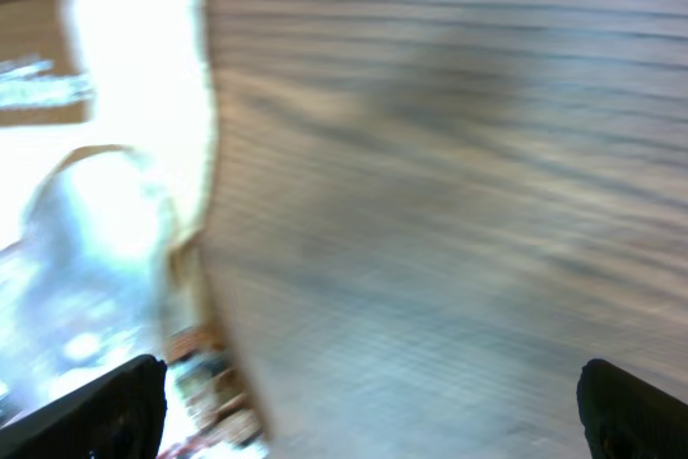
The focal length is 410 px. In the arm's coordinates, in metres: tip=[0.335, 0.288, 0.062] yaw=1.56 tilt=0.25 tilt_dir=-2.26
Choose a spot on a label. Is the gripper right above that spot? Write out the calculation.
Label: pixel (35, 91)
Where the gripper would land: (417, 269)
Error right in the image ≈ -0.153 m
Error up in the image ≈ 0.066 m
Image right, in the arm's axes = (cos(yaw), sin(yaw)) = (cos(1.56), sin(1.56)) = (0.011, 1.000)
Image up, in the arm's axes = (-sin(yaw), cos(yaw)) = (-1.000, 0.011)
Move = error right · image right + error up · image up = -0.153 · (0.011, 1.000) + 0.066 · (-1.000, 0.011) = (-0.068, -0.152) m
Goal = tip + move = (0.335, 0.288) + (-0.068, -0.152) = (0.267, 0.136) m
Distance to move = √((-0.068)² + (-0.152)²) = 0.167 m
Lined up (within 0.02 m)? 0.167 ≥ 0.02, so no
